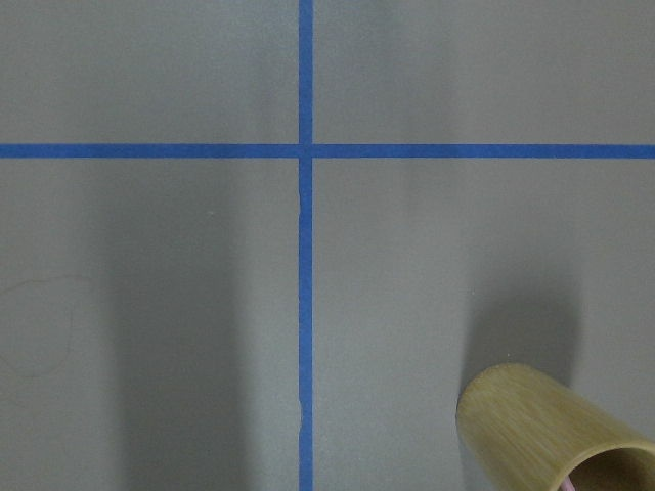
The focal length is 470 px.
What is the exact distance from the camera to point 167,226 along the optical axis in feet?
1.10

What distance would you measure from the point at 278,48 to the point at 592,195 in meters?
0.25

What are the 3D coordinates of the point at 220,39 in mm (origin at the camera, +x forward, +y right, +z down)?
(330, -75, -143)

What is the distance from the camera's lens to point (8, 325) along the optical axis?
1.103 feet

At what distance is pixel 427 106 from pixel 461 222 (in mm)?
86

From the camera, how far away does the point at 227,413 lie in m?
0.34

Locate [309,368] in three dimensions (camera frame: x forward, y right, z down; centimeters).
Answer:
(34.3, -1.4, 9.0)

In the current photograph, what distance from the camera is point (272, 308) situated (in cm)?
34.0

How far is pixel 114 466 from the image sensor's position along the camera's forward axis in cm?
34.3

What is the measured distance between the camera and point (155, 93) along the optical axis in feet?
1.09

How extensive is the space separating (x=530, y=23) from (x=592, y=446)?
0.28 meters

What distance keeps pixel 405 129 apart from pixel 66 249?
0.26 meters

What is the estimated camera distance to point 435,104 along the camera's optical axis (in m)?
0.34

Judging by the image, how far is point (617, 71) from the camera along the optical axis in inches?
13.29

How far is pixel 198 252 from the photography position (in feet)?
1.11

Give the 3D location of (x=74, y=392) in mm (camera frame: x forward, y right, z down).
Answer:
(340, -183, 107)

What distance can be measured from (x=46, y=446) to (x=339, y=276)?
245mm

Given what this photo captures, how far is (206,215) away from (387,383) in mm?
178
